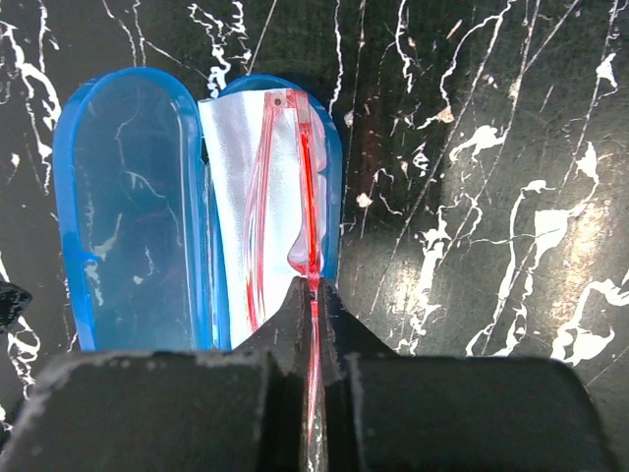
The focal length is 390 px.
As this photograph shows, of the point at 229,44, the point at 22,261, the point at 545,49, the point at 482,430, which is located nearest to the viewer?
the point at 482,430

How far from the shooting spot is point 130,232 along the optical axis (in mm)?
147

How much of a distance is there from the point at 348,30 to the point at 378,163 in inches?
2.15

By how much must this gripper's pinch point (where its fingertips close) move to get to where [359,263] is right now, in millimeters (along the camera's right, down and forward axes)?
(21, -8, 37)

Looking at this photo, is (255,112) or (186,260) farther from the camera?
(186,260)

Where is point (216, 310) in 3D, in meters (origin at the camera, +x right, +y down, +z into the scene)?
(-0.049, 0.034, 0.187)

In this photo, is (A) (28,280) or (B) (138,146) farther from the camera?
(A) (28,280)

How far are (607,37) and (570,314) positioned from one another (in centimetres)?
11.3

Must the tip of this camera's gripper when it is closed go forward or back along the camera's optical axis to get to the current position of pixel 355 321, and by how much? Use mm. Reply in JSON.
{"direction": "back", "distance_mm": 49}

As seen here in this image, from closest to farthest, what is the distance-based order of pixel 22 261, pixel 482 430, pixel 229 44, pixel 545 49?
pixel 482 430, pixel 545 49, pixel 229 44, pixel 22 261

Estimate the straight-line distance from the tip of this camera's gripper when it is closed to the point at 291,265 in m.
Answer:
0.015

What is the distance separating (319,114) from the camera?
0.162 meters

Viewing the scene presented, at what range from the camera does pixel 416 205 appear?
172 mm

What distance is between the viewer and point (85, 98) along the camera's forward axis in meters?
0.125

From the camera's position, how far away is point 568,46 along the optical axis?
14.0 cm

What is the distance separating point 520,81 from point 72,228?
0.567ft

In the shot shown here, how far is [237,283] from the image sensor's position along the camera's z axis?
16.7cm

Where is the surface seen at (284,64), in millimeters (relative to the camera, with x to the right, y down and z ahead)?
(-14, -75, 162)

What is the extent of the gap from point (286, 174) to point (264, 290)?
0.050 metres

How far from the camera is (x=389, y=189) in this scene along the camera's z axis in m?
0.172

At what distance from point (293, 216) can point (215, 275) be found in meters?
0.055

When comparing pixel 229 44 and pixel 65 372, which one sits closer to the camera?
pixel 65 372

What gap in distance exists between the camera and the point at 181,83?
0.170 m

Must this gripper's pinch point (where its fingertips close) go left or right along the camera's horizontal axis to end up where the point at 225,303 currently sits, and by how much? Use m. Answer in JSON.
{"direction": "left", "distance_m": 0.042}

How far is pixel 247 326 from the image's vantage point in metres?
0.169

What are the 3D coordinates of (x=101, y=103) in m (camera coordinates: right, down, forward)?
(-0.074, -0.046, 0.129)
